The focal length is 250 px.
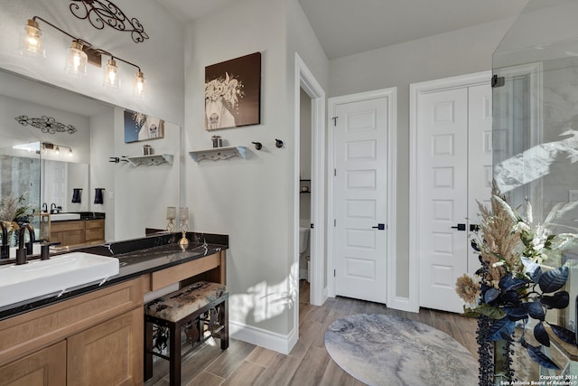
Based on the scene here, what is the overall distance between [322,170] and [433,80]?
1.53 meters

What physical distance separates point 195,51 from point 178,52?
0.17 metres

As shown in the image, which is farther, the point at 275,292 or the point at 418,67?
the point at 418,67

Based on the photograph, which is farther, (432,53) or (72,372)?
(432,53)

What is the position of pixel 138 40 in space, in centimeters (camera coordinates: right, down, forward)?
(-124, -126, 204)

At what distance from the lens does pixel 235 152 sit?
2.17 meters

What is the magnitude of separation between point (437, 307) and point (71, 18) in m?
4.03

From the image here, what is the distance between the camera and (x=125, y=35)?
1.94 metres

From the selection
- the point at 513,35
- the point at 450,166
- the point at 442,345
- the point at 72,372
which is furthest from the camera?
the point at 450,166

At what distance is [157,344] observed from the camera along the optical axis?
182 centimetres

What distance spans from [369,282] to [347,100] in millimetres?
2222

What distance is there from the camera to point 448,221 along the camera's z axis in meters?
2.66

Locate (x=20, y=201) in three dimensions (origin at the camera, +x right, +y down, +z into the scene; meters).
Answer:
(-1.56, 0.05, 1.43)

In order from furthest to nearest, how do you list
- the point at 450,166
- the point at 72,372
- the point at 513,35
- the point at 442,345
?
the point at 450,166
the point at 442,345
the point at 513,35
the point at 72,372

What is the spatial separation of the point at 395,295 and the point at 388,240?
24.2 inches

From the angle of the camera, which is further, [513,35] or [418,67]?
[418,67]

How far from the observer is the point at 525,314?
1.02 meters

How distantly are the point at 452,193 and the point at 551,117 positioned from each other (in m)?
1.30

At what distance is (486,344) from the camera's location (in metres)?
1.19

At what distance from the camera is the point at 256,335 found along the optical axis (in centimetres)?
209

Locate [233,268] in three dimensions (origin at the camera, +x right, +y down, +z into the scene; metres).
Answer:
(-0.50, 0.67, 2.21)

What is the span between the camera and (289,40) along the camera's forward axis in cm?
206

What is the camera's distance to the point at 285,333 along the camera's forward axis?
2.00 m
